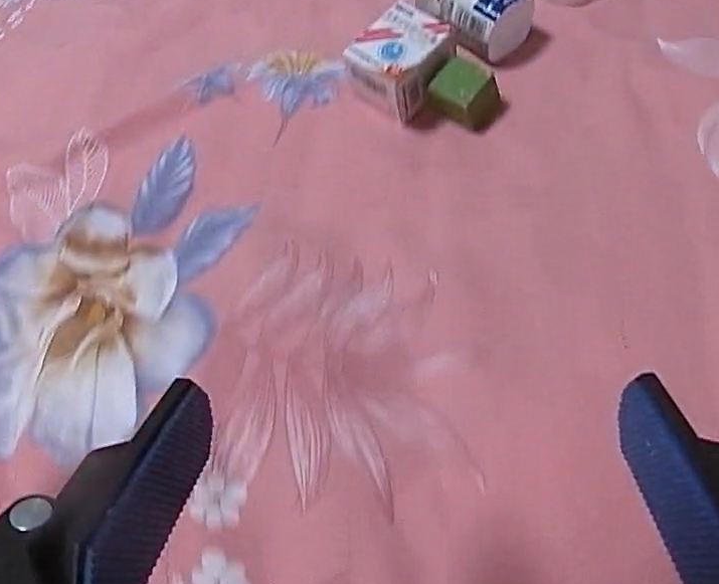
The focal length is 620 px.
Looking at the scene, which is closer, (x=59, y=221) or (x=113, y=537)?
(x=113, y=537)

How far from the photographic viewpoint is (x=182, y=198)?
0.38 metres

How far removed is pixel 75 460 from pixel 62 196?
209 millimetres

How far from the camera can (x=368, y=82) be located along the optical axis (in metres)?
0.36

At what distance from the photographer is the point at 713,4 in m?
0.35

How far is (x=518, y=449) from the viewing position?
245 millimetres

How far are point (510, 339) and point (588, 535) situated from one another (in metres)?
0.10

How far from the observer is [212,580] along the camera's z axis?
0.25 m

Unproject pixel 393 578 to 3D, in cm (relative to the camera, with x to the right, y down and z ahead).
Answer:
(1.2, 11.7, 23.2)

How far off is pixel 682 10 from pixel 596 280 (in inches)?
9.38

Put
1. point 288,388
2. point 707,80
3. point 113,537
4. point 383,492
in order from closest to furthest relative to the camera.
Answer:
point 113,537, point 383,492, point 288,388, point 707,80

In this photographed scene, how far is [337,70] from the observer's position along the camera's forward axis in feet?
1.33

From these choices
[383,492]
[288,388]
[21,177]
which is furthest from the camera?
[21,177]

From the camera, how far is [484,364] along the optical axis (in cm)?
27.1

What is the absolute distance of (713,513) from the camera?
0.239 ft

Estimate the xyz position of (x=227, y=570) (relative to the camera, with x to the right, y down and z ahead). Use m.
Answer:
(-0.060, 0.123, 0.249)

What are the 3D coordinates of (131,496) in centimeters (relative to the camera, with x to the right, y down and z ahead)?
(-3.4, 3.1, 8.4)

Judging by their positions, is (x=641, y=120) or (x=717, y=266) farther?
(x=641, y=120)

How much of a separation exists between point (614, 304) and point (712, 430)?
76 mm

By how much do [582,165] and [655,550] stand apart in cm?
20.5

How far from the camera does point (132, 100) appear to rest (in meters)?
0.45

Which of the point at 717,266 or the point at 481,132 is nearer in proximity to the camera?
the point at 717,266

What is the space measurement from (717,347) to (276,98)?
12.33 inches
